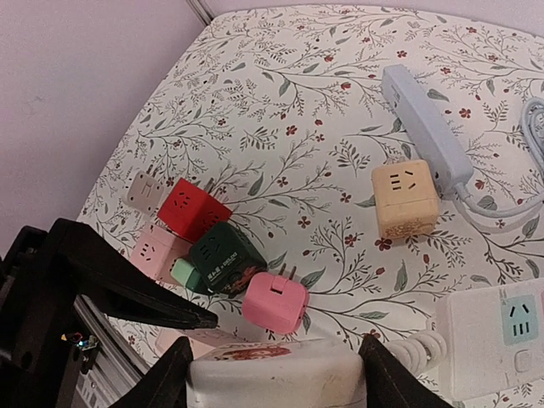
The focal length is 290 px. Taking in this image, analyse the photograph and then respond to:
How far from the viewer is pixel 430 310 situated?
239 millimetres

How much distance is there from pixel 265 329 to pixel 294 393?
241 millimetres

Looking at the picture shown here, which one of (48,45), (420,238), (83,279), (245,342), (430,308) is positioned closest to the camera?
(83,279)

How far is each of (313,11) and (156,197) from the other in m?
0.47

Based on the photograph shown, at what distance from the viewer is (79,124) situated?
51.8 cm

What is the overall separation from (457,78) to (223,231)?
0.37m

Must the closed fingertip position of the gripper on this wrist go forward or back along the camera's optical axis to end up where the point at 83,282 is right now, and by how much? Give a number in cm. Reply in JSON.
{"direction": "forward", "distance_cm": 1.8}

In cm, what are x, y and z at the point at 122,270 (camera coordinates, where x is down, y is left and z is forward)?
(2.9, 6.5, 11.2)

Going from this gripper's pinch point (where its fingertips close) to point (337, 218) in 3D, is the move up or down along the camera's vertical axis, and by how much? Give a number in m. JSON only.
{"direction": "up", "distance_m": 0.035}

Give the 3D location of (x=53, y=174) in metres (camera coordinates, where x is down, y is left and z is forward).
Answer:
(-0.060, 0.472, 0.500)

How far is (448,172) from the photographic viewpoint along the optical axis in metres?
0.24

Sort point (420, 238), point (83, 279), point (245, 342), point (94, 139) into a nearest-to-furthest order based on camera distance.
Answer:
1. point (83, 279)
2. point (420, 238)
3. point (245, 342)
4. point (94, 139)

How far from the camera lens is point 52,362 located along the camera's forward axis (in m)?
0.09

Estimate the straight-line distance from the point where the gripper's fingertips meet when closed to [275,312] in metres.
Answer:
0.20

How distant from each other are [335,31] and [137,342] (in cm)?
59.5

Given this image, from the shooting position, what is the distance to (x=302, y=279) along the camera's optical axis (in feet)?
1.00

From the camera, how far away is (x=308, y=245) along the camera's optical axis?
317mm

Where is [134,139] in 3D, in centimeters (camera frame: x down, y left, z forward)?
(-13.0, 28.6, 54.5)

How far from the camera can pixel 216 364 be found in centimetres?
7.7

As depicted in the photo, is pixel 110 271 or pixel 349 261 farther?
pixel 349 261

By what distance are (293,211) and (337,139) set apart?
10.8 cm

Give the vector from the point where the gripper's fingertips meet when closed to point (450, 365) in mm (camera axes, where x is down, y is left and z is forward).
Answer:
(54, -115, 52)

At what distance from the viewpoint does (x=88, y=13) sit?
1.429ft

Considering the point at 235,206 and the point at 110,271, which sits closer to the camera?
the point at 110,271

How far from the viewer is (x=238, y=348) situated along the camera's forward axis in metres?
0.10

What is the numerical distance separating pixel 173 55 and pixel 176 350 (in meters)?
0.75

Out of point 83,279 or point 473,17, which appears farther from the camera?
point 473,17
